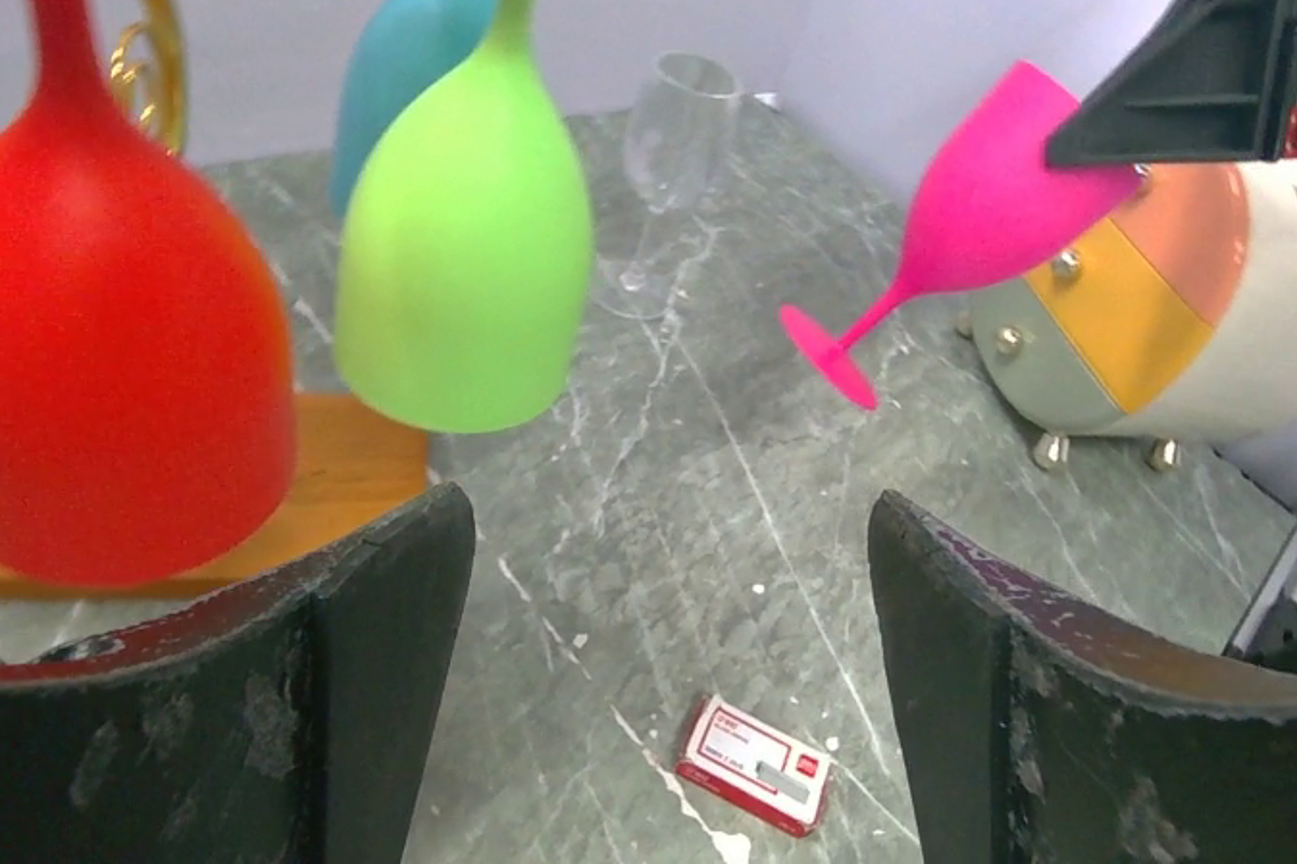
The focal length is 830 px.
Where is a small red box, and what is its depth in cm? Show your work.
Pixel: (747, 759)
Opposite edges: (689, 731), (825, 803)
Size in pixels = sqrt((825 - 689)^2 + (803 - 731)^2) = 154 px
Real size: about 7.3 cm
Depth = focal length * real size / size in pixels = 830 * 7.3 / 154 = 39.3 cm
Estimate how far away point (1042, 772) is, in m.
0.07
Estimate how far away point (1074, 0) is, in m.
0.75
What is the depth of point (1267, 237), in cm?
49.5
